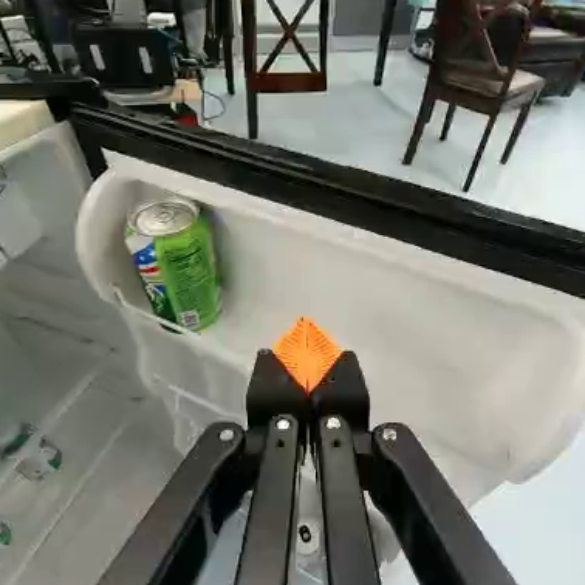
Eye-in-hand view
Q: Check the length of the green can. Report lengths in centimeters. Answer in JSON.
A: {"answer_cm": 12.1}
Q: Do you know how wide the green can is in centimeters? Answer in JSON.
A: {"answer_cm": 5.9}
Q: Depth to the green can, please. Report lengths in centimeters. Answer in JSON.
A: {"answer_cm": 28.5}
